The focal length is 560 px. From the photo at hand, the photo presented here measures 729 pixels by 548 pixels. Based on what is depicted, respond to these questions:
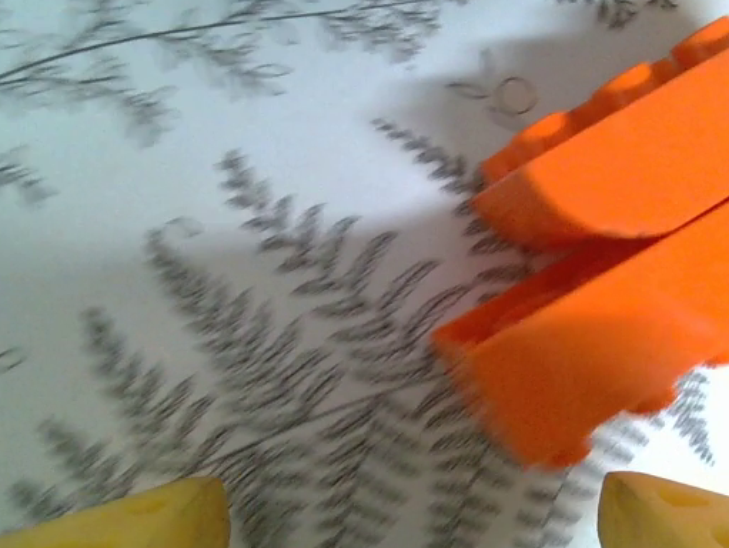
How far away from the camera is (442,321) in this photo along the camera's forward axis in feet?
0.35

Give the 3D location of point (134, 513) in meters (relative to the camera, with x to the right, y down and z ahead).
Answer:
(-0.032, 0.034, 0.078)

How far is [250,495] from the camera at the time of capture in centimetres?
10.3

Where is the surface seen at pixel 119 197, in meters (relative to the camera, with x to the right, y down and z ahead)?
(-0.044, -0.014, 0.104)

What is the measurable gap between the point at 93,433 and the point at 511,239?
85mm

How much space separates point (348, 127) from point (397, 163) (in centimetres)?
1.1

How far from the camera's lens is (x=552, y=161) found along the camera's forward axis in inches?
3.05

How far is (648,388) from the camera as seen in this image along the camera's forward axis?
0.252 ft

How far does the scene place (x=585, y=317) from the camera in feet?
0.25

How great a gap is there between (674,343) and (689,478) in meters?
0.05

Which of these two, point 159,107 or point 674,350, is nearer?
point 674,350

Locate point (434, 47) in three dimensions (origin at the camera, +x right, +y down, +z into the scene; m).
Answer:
(0.014, -0.044, 0.108)

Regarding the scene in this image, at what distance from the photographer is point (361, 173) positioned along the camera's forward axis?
0.11m

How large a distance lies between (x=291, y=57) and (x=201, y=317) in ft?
0.17

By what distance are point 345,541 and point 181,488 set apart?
1.40 inches

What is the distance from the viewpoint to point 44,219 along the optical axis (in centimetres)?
10.3

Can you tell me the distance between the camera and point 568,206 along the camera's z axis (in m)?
0.08

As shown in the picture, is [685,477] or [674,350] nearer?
[674,350]

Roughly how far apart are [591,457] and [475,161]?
6.3 centimetres

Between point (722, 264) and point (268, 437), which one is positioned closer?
point (722, 264)

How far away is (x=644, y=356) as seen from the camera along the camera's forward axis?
0.08m
